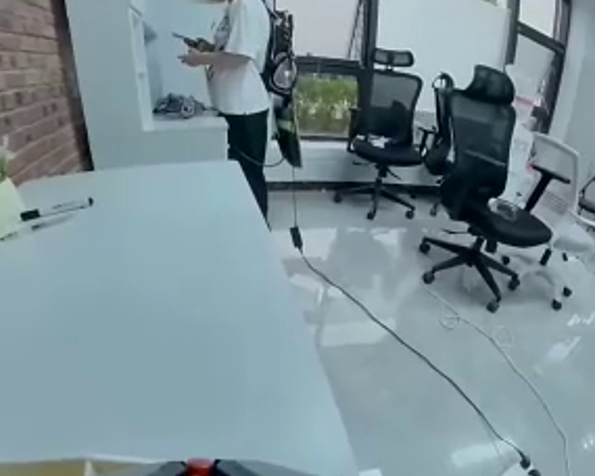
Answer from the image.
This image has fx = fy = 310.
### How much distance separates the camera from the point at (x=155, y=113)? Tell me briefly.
The point at (x=155, y=113) appears at a camera distance of 179 centimeters.

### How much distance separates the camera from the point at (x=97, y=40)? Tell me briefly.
The point at (x=97, y=40) appears at a camera distance of 100 centimeters.

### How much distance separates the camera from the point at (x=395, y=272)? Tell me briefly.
The point at (x=395, y=272) appears at a camera distance of 190 centimeters.

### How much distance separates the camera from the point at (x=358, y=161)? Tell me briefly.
The point at (x=358, y=161) appears at a camera distance of 288 centimeters.

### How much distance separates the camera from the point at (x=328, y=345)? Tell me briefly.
The point at (x=328, y=345) appears at a camera distance of 129 centimeters.

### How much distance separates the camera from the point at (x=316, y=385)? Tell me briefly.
The point at (x=316, y=385) appears at a camera distance of 24 centimeters.

